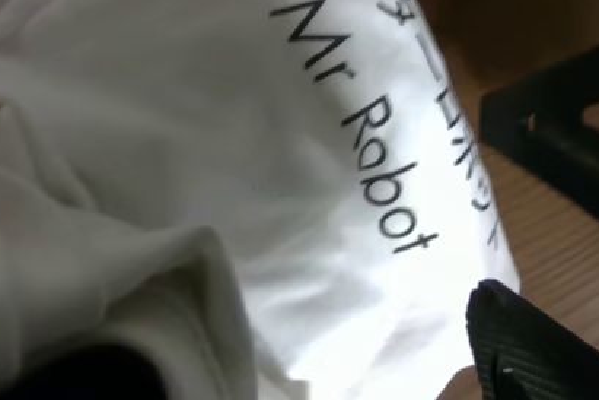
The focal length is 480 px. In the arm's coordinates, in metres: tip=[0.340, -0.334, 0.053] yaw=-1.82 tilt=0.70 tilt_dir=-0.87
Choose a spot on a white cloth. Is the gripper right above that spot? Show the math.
White cloth: at (171, 92)
Where the gripper would land: (264, 272)
Gap right in the picture ~ -0.026 m
Gap up in the picture ~ 0.049 m
Picture right, in the arm's axes = (cos(yaw), sin(yaw)) = (cos(-1.82), sin(-1.82)) = (-0.247, -0.969)
Picture up, in the arm's axes = (-sin(yaw), cos(yaw)) = (0.969, -0.247)
Move = gap right * picture right + gap up * picture up = -0.026 * (-0.247, -0.969) + 0.049 * (0.969, -0.247) = (0.054, 0.013) m
Target = tip + move = (0.340, -0.334) + (0.054, 0.013) = (0.394, -0.321) m
Distance to move = sqrt(0.054**2 + 0.013**2) = 0.056 m
Lined up (within 0.02 m)? 0.056 >= 0.02, so no
